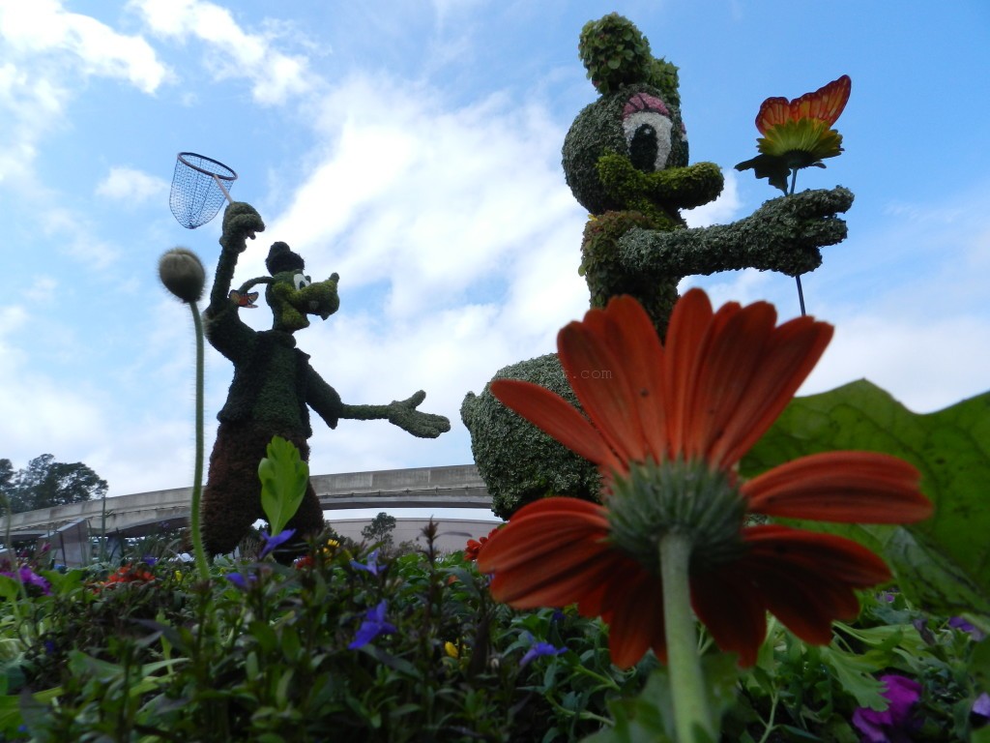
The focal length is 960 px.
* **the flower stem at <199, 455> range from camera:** 0.703 meters
